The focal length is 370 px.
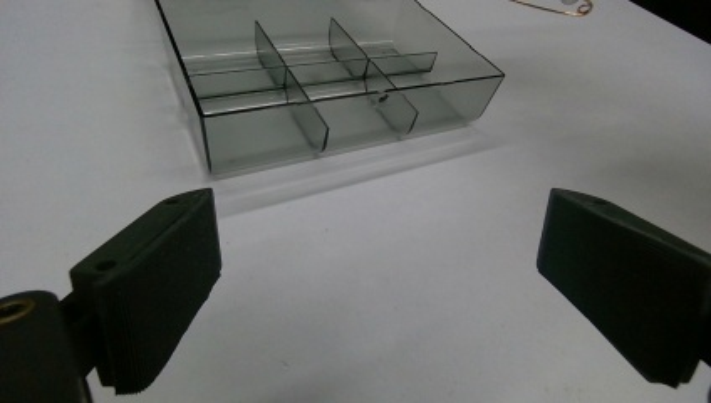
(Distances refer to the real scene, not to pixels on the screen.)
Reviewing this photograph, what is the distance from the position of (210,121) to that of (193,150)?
4.7 cm

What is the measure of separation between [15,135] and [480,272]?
0.783 ft

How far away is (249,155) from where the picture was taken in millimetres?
184

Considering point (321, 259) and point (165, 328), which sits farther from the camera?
point (321, 259)

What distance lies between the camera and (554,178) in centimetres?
24.2

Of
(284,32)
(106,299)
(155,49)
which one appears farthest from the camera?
(284,32)

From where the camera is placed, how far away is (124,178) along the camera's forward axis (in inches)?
6.86

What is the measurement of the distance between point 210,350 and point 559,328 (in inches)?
6.08

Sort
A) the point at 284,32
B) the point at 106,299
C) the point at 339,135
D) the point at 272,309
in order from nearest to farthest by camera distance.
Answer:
the point at 106,299
the point at 272,309
the point at 339,135
the point at 284,32

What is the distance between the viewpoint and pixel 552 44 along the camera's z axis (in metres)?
0.39

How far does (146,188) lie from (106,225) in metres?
0.03

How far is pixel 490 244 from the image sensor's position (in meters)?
0.20

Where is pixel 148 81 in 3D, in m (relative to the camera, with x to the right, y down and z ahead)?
(-0.127, -0.074, 0.221)

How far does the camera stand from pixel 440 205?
0.20 meters

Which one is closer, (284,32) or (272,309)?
(272,309)

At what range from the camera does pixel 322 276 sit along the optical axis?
0.535 feet

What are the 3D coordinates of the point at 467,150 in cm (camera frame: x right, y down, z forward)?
(7.4, -3.4, 24.2)

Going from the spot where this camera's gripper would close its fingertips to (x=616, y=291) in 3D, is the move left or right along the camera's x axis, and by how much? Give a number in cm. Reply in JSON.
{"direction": "right", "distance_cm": 4.6}

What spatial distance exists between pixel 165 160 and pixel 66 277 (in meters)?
0.07

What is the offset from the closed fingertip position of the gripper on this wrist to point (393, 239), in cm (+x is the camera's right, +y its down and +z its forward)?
(0.9, 1.7, 7.2)

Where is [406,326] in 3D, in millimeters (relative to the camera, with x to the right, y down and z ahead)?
(22, 54, 156)

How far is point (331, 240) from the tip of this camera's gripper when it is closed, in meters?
0.07

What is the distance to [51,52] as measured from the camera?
220mm

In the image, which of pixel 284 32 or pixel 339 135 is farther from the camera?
pixel 284 32

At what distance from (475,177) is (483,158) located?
0.068 ft

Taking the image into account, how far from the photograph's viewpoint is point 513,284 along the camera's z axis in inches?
7.13

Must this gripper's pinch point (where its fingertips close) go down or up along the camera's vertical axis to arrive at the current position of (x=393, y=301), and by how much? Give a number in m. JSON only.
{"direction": "down", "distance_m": 0.042}
